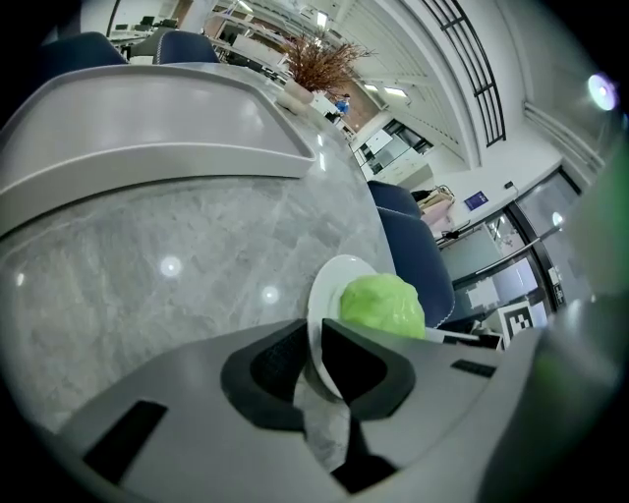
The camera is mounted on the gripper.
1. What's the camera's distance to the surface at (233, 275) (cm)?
9.2 centimetres
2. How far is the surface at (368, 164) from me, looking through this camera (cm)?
477.1 centimetres
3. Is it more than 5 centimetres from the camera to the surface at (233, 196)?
yes
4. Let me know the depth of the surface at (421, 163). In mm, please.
2759 millimetres
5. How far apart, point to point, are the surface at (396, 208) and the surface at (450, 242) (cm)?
291.0 centimetres
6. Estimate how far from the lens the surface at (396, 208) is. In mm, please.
609 millimetres
